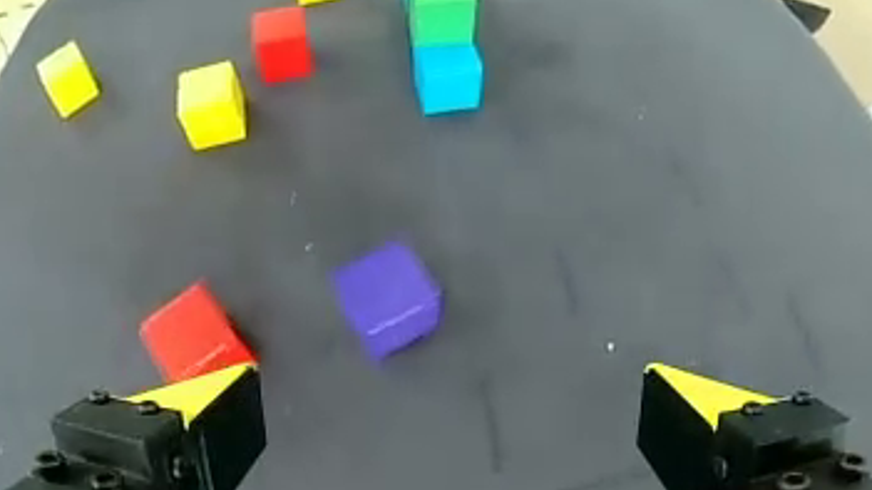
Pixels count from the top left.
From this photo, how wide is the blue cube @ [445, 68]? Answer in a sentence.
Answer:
The true width of the blue cube @ [445, 68] is 1.3 inches.
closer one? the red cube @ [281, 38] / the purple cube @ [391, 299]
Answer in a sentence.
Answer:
Of the red cube @ [281, 38] and the purple cube @ [391, 299], the camera is closer to the purple cube.
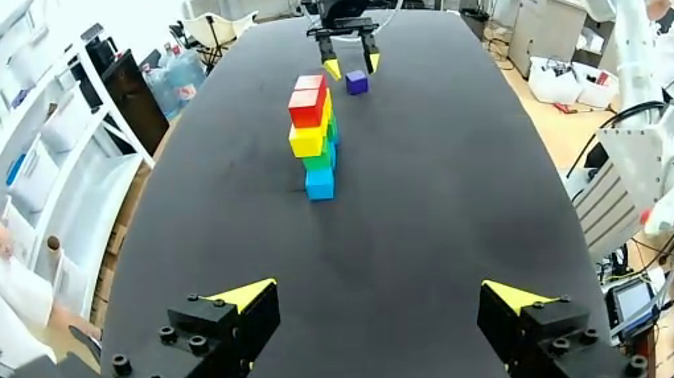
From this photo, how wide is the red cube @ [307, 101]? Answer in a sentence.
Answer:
The true width of the red cube @ [307, 101] is 1.5 inches.
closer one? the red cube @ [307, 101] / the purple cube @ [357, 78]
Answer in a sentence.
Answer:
Of the red cube @ [307, 101] and the purple cube @ [357, 78], the camera is closer to the red cube.
